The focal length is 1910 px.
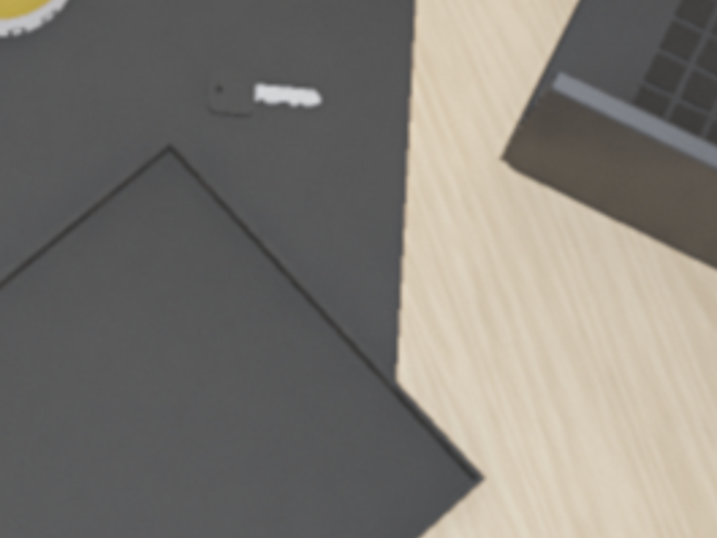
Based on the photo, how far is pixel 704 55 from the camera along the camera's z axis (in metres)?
0.935

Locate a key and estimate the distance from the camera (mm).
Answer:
(248, 91), 912 mm

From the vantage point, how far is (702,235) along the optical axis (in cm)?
84.4

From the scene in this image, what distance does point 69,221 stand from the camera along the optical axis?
2.862 ft

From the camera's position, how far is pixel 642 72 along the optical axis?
93.0 cm
